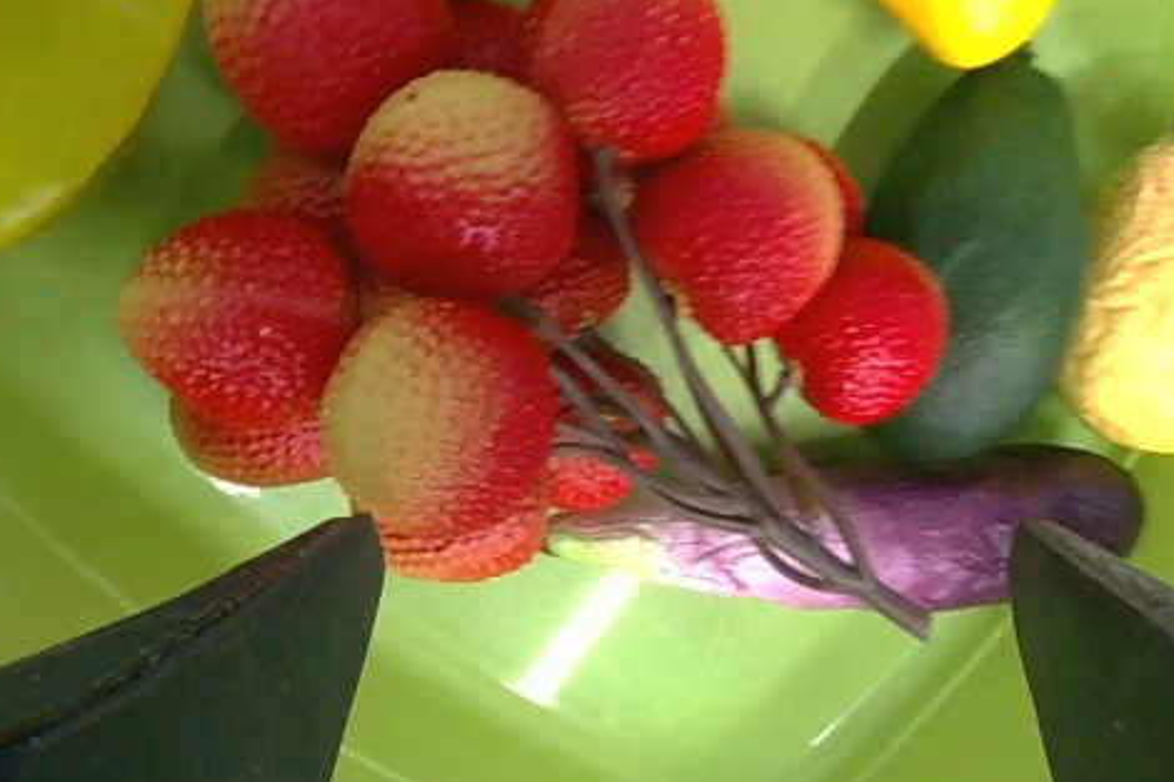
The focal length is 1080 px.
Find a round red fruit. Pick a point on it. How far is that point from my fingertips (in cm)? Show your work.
Where the fingertips would meet: at (688, 544), depth: about 14.9 cm
Round red fruit: at (460, 171), depth: about 16.1 cm
Ahead = object depth - fingertip depth = 16.1 - 14.9 = 1.2 cm
Right of the fingertips: about -3.4 cm
Down from the fingertips: about -5.4 cm
Distance = sqrt(ahead^2 + right^2 + down^2) = sqrt(1.2^2 + (-3.4)^2 + (-5.4)^2) = 6.5 cm
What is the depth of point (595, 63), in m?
0.177
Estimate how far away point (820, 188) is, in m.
0.202
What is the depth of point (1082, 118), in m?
0.302
